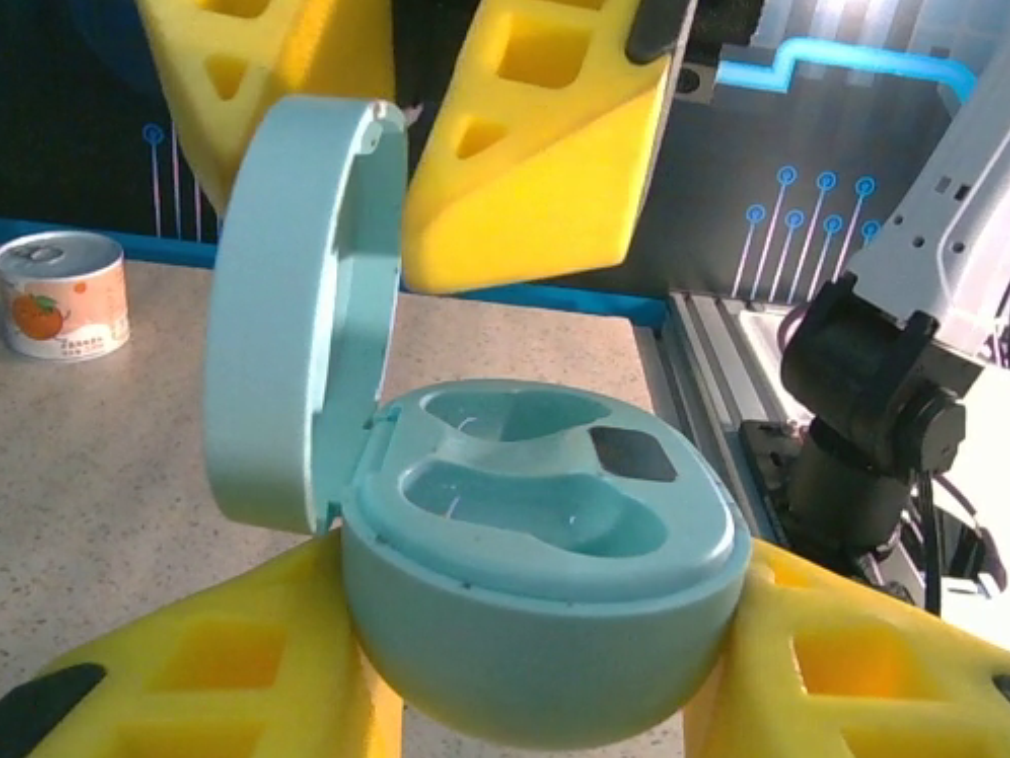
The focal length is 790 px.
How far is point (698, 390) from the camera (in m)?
0.605
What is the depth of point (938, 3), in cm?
64.2
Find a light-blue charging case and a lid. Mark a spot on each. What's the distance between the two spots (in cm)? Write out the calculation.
Light-blue charging case: at (546, 548), depth ≈ 7.0 cm
Lid: at (309, 258), depth ≈ 7.3 cm
Offset in the image plane ≈ 3.4 cm
Depth offset = 7.3 − 7.0 = 0.3 cm
Straight-line distance = √(offset in the image plane² + depth offset²) = √(3.4² + 0.3²) = 3.4 cm
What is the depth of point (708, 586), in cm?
7.1
